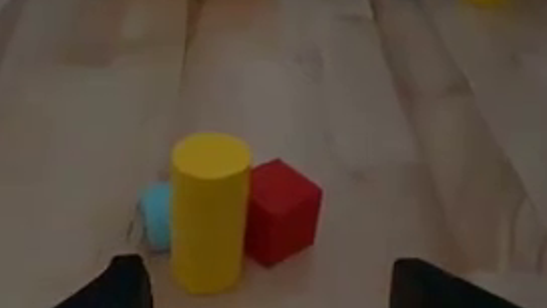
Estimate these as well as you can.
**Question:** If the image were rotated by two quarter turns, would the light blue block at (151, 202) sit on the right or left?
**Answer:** right

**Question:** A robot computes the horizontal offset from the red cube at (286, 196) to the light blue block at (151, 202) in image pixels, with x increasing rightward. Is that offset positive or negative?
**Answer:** negative

